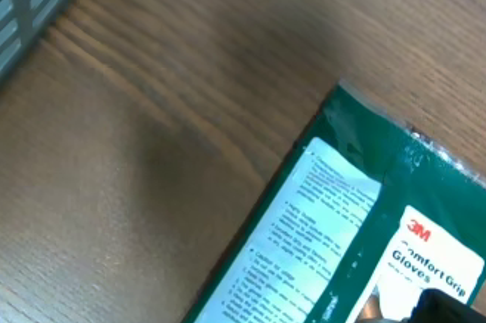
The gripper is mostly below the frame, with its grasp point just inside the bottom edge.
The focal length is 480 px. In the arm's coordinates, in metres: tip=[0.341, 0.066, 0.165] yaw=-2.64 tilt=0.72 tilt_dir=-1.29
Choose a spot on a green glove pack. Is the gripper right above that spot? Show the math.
Green glove pack: at (380, 223)
Going straight down, the gripper lands at: (137, 283)
Offset right in the image ≈ 0.139 m
Offset up in the image ≈ 0.035 m
Image right, in the arm's axes = (cos(yaw), sin(yaw)) = (cos(-2.64), sin(-2.64)) = (-0.877, -0.481)
Image up, in the arm's axes = (-sin(yaw), cos(yaw)) = (0.481, -0.877)
Move = offset right · image right + offset up · image up = 0.139 · (-0.877, -0.481) + 0.035 · (0.481, -0.877) = (-0.105, -0.098) m
New position = tip + move = (0.341, 0.066) + (-0.105, -0.098) = (0.236, -0.032) m
Distance to move = √((-0.105)² + (-0.098)²) = 0.144 m
Lined up (within 0.02 m)? 0.144 ≥ 0.02, so no
